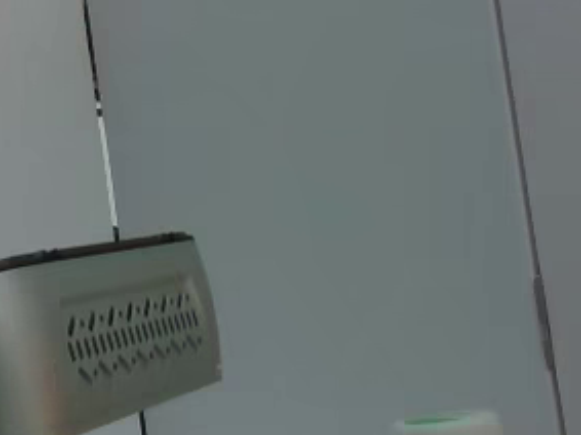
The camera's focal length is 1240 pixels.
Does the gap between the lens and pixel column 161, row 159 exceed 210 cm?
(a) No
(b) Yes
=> a
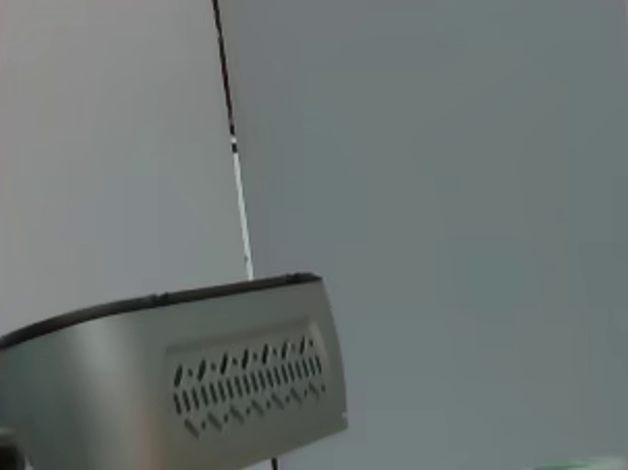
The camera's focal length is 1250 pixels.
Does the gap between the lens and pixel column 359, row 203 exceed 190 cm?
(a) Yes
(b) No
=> b
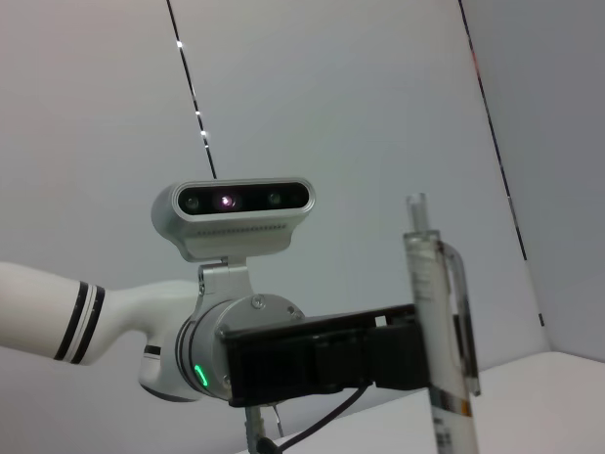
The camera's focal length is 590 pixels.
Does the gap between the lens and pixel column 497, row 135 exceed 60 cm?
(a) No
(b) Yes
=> b
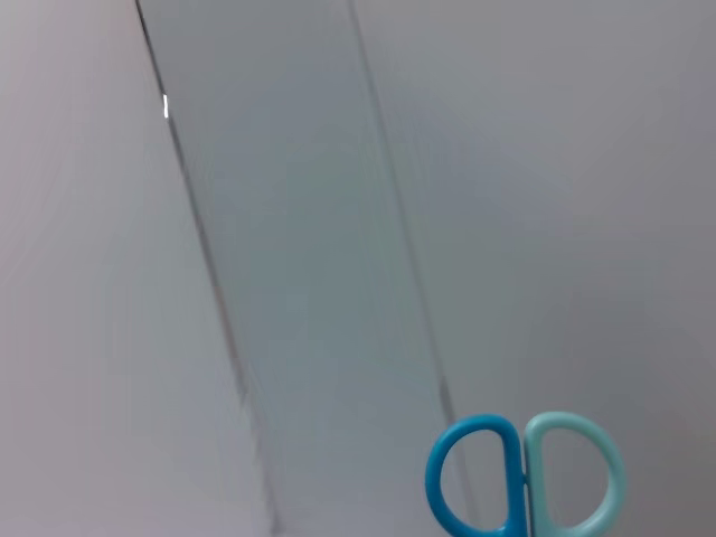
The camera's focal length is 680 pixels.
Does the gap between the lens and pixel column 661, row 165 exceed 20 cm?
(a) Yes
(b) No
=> a
